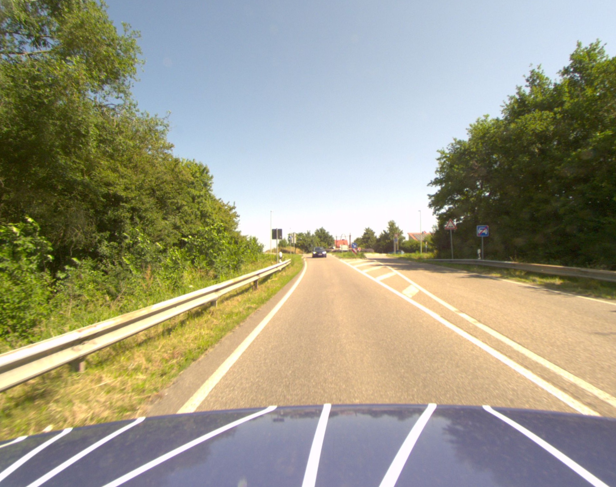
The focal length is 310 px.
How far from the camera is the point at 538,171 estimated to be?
16968 millimetres

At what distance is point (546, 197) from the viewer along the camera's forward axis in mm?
15597

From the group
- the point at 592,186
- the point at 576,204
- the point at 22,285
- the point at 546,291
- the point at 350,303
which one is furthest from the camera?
the point at 576,204

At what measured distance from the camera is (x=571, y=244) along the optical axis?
1516 centimetres

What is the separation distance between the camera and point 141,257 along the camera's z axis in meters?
15.2

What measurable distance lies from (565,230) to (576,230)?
0.99 m

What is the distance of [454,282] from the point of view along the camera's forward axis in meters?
12.2

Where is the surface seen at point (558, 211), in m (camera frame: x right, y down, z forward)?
(13.80, -1.71, 16.19)

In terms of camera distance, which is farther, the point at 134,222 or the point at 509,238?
the point at 509,238

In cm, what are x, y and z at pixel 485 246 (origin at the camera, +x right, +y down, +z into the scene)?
(1612, 33, 2705)

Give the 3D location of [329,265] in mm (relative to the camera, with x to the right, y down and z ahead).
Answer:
(1729, 1789, 24203)

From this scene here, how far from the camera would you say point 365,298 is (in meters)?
9.45

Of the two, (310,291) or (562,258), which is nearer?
(310,291)

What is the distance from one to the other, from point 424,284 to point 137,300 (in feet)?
34.0

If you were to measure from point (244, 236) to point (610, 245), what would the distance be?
89.0ft

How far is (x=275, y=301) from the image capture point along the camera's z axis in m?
9.70

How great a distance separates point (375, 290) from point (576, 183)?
43.8ft

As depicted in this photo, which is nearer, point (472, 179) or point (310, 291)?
point (310, 291)

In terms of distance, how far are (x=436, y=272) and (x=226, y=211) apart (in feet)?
62.2

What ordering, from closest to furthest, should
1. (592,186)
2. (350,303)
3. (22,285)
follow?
1. (22,285)
2. (350,303)
3. (592,186)

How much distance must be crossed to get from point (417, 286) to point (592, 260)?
9.31 metres

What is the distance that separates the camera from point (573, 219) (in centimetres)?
1414

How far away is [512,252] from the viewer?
19793 millimetres
